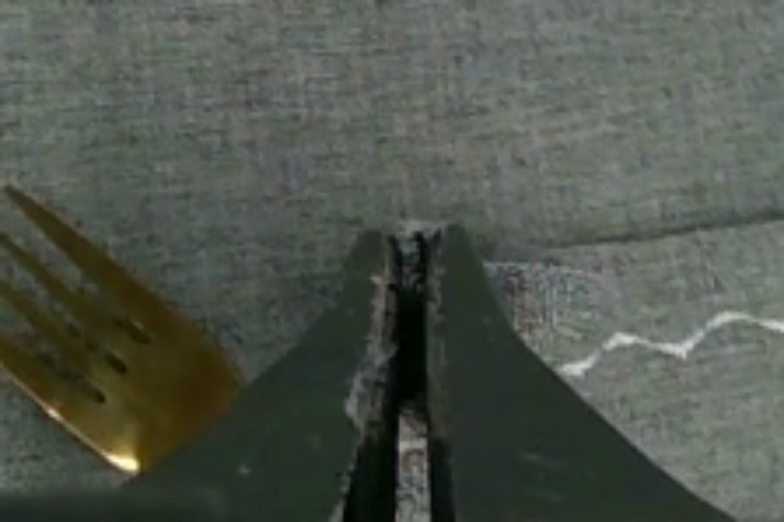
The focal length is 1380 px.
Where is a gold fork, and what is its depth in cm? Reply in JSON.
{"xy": [106, 359], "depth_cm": 21.2}
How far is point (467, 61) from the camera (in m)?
0.247
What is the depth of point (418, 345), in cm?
11.5
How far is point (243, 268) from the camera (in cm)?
22.5
